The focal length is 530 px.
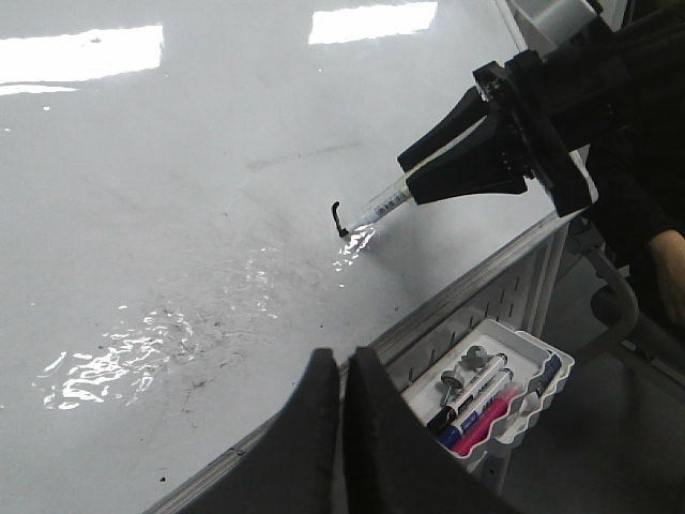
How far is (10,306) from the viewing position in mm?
249

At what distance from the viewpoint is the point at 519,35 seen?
650 mm

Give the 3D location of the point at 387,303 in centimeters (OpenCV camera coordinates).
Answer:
(3.4, 5.2, 39.8)

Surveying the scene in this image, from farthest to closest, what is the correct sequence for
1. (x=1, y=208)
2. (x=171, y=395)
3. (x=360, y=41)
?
1. (x=360, y=41)
2. (x=171, y=395)
3. (x=1, y=208)

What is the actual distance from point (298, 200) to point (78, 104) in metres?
0.146

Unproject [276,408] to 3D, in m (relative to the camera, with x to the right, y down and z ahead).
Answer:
(-0.040, 0.104, 0.318)

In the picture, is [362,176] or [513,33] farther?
[513,33]

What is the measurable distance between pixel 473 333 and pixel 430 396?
0.109 meters

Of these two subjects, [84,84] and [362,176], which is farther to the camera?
[362,176]

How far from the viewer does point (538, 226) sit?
56.0cm

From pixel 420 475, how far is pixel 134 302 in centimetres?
24.7

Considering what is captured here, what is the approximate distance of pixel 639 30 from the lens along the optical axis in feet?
0.983

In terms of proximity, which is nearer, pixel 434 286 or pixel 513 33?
pixel 434 286

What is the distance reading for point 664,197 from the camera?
3.376ft

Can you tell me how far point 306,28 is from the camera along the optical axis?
0.423m

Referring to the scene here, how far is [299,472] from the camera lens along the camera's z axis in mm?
68

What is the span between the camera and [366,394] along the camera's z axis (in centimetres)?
9.1

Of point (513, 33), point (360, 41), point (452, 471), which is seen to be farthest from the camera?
point (513, 33)

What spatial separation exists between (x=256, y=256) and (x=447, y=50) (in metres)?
0.331

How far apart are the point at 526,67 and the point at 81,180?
25.9 cm

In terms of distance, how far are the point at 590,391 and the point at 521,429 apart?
1011 mm

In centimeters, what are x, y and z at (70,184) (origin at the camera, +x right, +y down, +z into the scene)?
(-14.3, -2.7, 27.9)

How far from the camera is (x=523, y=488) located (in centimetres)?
123.0
